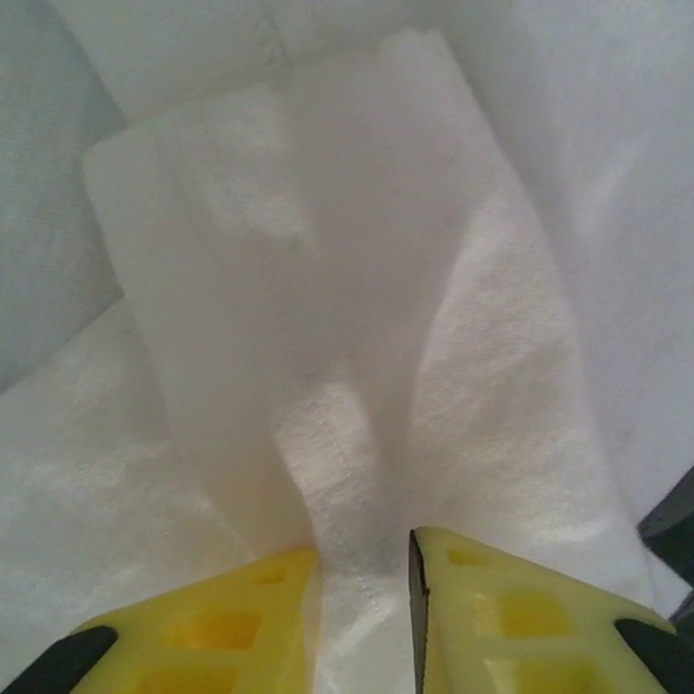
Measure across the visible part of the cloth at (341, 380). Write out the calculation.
Actual size ≈ 6.6 cm
Opposite edges: (176, 440), (563, 302)
Size in pixels = √((563 - 176)² + (440 - 302)²) = 411 px
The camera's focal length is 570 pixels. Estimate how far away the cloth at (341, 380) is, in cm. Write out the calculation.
Depth = focal length · actual size / size in pixels = 570 · 6.6 / 411 = 9.2 cm
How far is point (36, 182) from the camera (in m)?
0.077
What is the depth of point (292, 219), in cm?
8.2
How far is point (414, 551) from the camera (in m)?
0.089
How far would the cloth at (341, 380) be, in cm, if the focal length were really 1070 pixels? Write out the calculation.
Depth = focal length · actual size / size in pixels = 1070 · 6.6 / 411 = 17.2 cm
